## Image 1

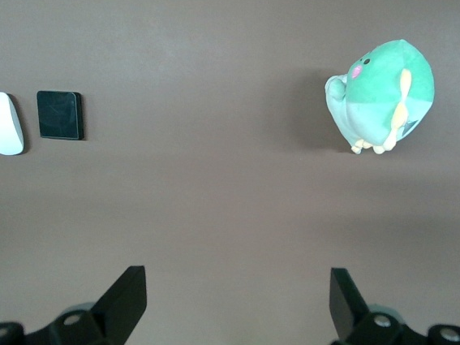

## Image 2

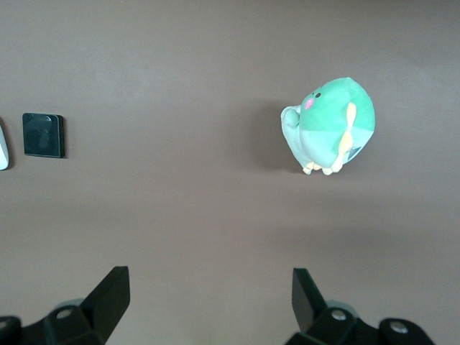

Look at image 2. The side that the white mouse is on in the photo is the left.
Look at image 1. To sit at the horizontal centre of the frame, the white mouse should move right.
